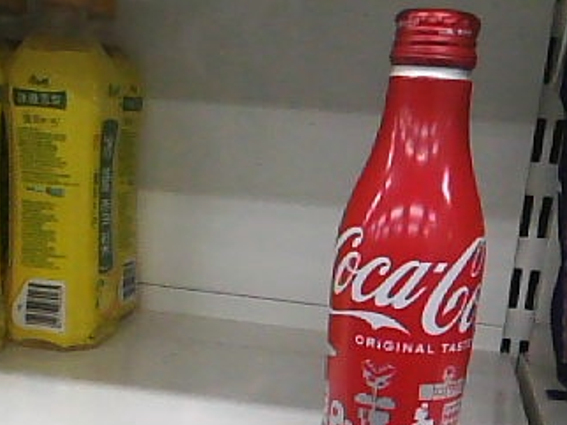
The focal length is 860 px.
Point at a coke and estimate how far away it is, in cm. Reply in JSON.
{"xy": [407, 268], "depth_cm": 27.8}
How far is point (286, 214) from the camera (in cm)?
60.3
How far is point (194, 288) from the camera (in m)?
0.633
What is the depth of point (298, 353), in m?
0.561
